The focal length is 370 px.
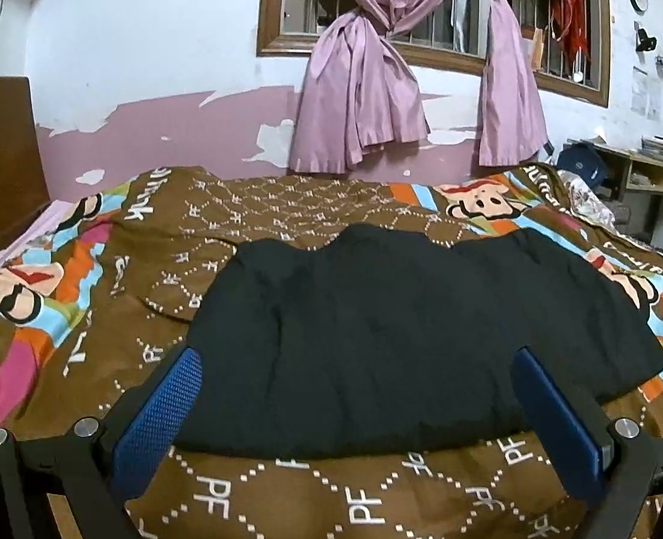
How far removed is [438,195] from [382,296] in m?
0.91

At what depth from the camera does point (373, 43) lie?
42.31 inches

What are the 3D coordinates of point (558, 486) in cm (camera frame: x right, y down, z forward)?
(19.7, 20.1, 24.2)

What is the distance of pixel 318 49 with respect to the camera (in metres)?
1.06

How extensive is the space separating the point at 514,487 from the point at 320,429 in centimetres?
18.3

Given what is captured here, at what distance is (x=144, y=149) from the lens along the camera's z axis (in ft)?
3.65

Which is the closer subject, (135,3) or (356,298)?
(356,298)

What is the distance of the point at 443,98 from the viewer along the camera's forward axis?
1255 millimetres

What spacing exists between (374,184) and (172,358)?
3.582 ft

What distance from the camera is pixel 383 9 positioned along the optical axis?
1057 mm

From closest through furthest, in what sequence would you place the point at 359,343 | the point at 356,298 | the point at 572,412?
the point at 572,412 → the point at 359,343 → the point at 356,298

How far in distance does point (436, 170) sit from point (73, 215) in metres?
1.29

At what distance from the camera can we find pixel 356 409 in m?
0.26

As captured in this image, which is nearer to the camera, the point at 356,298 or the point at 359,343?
the point at 359,343

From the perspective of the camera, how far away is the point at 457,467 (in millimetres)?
277

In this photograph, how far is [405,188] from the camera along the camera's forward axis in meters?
1.12

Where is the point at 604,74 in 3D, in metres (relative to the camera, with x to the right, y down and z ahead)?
(1.427, -0.993, 1.327)

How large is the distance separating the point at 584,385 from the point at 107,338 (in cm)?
54.8

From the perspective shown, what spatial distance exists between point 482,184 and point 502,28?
681 mm

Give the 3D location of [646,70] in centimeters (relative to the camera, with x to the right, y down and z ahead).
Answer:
(189.6, -116.1, 135.4)

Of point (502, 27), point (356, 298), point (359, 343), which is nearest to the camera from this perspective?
point (359, 343)

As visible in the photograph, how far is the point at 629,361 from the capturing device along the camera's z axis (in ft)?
0.95

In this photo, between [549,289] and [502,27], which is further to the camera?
[502,27]
